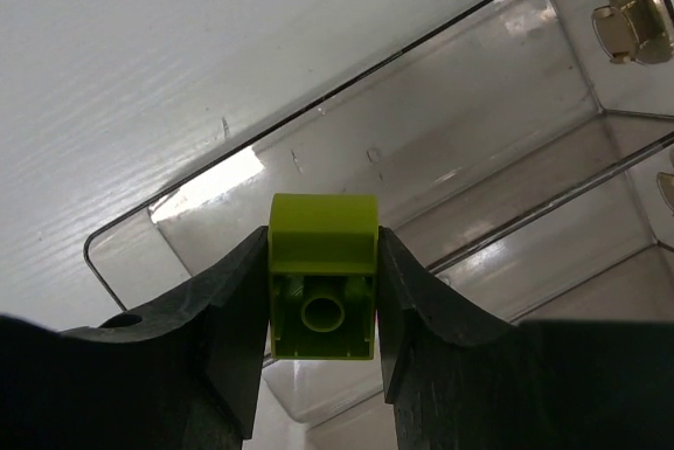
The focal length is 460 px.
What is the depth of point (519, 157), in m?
0.229
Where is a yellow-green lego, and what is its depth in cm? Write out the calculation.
Position in the image: (322, 275)
Edge pixels: (323, 195), (323, 359)
Apparent size = 359 - 195 = 164 px
Real size ≈ 5.0 cm
Distance from the camera = focal length · real size / apparent size = 460 · 5.0 / 164 = 14.0 cm
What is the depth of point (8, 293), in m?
0.233
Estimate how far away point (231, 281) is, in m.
0.098
